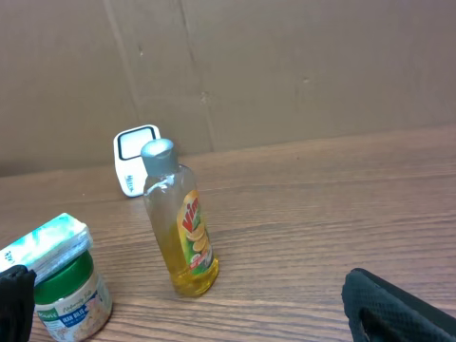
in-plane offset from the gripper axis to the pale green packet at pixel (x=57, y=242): 12cm left, then 10cm down
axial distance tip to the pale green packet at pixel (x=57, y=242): 15cm
